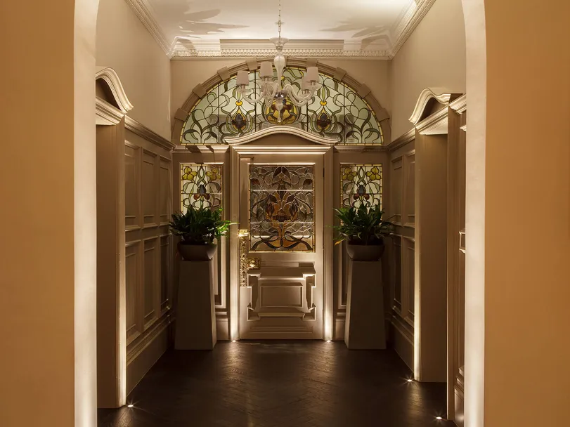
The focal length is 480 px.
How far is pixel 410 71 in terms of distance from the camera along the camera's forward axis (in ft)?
16.3

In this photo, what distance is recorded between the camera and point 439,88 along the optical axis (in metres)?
3.84

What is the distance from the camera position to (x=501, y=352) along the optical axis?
1994 mm

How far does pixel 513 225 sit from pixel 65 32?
2015mm

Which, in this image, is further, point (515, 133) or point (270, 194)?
point (270, 194)

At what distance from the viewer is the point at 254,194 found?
585 centimetres

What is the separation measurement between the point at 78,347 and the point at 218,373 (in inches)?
107

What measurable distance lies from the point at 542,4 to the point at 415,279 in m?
2.88

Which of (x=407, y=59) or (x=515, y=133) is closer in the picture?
(x=515, y=133)

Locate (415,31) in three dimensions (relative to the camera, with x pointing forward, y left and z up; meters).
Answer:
(4.71, -1.27, 1.77)

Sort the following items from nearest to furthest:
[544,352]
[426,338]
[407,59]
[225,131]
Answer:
[544,352] → [426,338] → [407,59] → [225,131]

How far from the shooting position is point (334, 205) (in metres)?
5.87

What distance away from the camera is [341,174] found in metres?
5.90

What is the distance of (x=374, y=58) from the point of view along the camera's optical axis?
19.3 ft

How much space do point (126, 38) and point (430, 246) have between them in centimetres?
318

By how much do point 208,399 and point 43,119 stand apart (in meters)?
2.72

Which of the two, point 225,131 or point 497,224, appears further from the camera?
point 225,131

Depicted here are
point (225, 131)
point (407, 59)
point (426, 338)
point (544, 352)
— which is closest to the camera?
point (544, 352)

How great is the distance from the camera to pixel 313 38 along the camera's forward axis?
5621 millimetres

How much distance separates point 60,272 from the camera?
199cm

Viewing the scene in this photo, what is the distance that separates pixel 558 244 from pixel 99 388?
331 centimetres

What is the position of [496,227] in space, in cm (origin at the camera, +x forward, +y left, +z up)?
(200, -88, -6)

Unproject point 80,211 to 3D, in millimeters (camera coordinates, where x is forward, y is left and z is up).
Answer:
(2047, 866, 7)
